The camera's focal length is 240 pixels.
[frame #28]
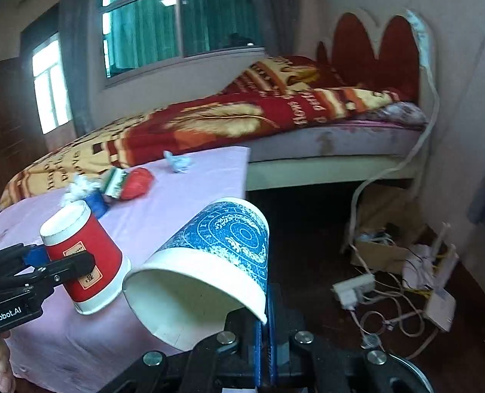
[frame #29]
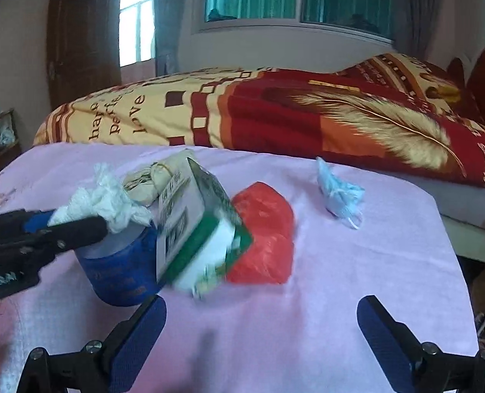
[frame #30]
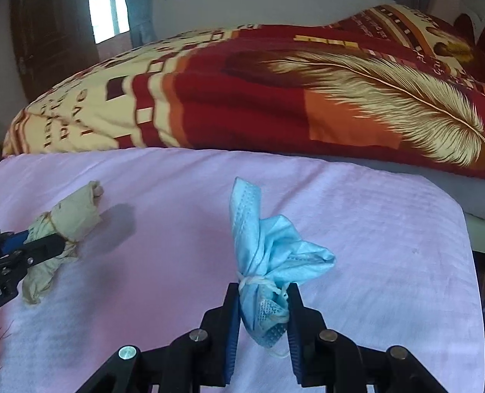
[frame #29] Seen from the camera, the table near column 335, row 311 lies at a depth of 14.4 centimetres.
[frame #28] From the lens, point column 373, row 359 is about 5.3 centimetres away.
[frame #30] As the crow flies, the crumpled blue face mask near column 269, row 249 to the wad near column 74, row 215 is 16.8 centimetres.
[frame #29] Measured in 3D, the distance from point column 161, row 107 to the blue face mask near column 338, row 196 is 40.4 centimetres.
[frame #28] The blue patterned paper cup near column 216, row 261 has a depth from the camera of 9.2 centimetres.
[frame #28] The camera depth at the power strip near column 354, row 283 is 61.3 centimetres.
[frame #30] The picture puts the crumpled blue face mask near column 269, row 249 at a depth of 10.8 centimetres.
